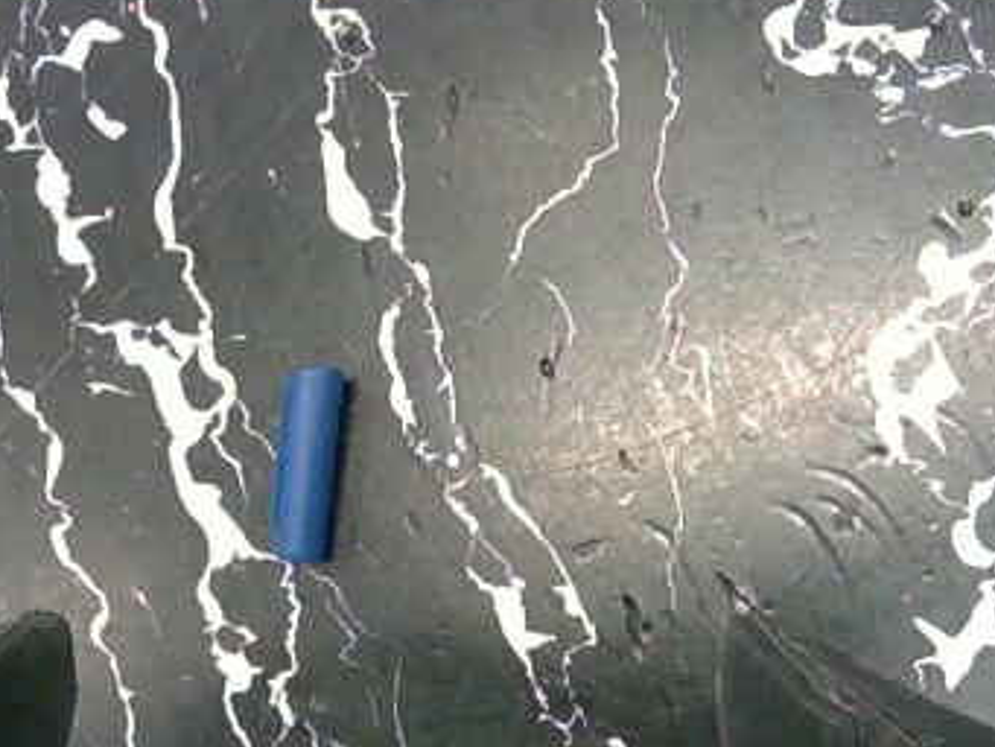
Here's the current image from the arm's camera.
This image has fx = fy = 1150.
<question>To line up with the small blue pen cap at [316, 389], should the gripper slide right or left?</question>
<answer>left</answer>
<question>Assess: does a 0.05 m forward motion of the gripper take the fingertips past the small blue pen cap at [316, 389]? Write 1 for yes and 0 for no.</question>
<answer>0</answer>
